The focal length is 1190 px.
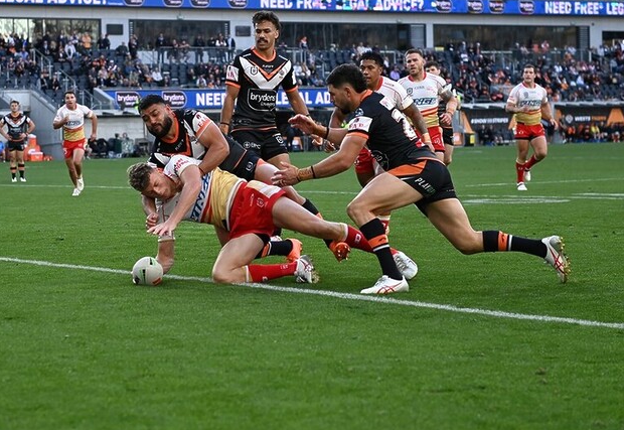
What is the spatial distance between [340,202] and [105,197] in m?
5.13

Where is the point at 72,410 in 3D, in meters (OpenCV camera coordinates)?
(-1.03, 0.84, 5.16)

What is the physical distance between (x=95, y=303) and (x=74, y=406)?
3.09 metres

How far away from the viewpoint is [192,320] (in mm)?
7477

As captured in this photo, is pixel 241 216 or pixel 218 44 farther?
pixel 218 44

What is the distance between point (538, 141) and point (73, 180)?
921 centimetres

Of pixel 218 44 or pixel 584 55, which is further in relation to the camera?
pixel 584 55

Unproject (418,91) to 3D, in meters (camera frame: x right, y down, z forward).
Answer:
(1.61, -1.88, 18.08)

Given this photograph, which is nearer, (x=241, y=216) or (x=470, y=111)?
(x=241, y=216)

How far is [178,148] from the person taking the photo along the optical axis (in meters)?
9.94

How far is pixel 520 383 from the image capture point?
5.64 metres

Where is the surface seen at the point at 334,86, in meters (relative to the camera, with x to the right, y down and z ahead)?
(0.17, -0.97, 8.95)

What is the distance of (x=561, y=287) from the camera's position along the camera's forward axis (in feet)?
29.4

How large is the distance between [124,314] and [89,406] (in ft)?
8.38

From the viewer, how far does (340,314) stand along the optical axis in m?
7.72

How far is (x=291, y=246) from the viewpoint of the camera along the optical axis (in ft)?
32.8

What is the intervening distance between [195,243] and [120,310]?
5.13 metres

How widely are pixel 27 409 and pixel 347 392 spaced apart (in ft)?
4.68

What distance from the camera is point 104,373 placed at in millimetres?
5872

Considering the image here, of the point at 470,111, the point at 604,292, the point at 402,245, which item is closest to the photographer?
the point at 604,292

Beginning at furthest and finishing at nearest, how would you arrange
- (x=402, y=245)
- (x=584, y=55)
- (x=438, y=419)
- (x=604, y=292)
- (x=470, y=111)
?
(x=584, y=55) → (x=470, y=111) → (x=402, y=245) → (x=604, y=292) → (x=438, y=419)

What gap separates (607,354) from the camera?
6320 mm

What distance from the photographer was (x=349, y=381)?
5672 millimetres
